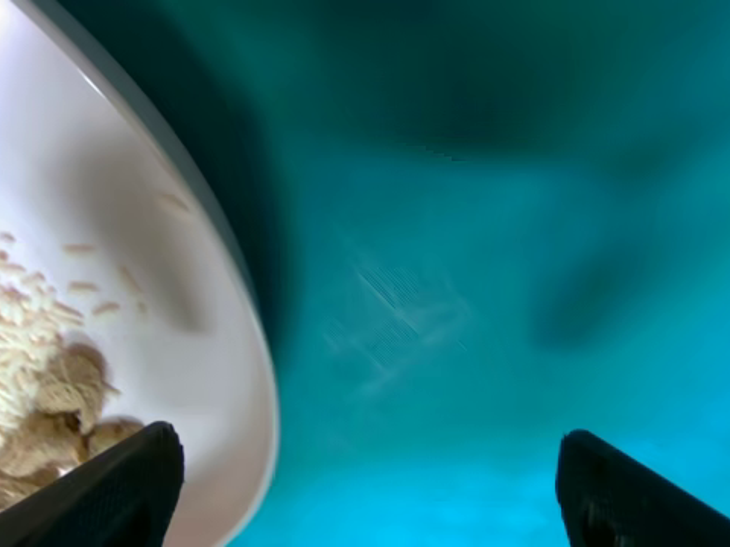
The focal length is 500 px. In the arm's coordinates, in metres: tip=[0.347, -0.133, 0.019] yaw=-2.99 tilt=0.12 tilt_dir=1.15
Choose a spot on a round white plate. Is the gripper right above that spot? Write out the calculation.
Round white plate: pixel (15, 158)
Spot straight below the gripper: (374, 368)
Error right in the picture ≈ -0.062 m
Error up in the picture ≈ 0.050 m
Picture right, in the arm's axes = (cos(yaw), sin(yaw)) = (cos(-2.99), sin(-2.99)) = (-0.989, -0.151)
Picture up, in the arm's axes = (-sin(yaw), cos(yaw)) = (0.151, -0.989)
Move = error right × picture right + error up × picture up = -0.062 × (-0.989, -0.151) + 0.050 × (0.151, -0.989) = (0.069, -0.040) m
Goal = tip + move = (0.347, -0.133) + (0.069, -0.040) = (0.416, -0.173) m
Distance to move = √(0.069² + (-0.040)²) = 0.080 m
Lined up (within 0.02 m)? 0.080 ≥ 0.02, so no
